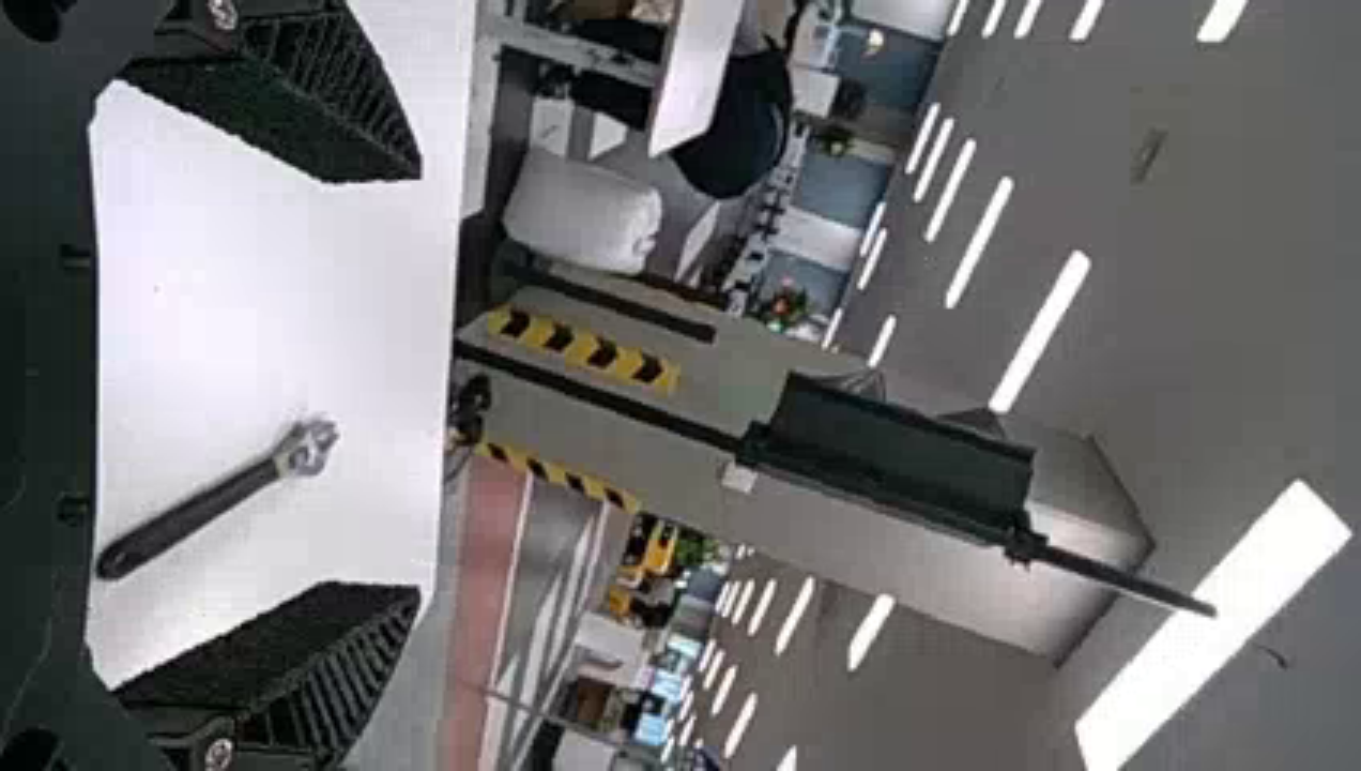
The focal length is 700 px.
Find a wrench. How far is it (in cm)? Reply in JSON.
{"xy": [296, 460], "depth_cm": 52.2}
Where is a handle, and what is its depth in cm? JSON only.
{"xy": [152, 538], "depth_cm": 40.8}
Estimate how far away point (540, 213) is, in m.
2.550
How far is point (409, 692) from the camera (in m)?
3.870
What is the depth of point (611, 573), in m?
10.361
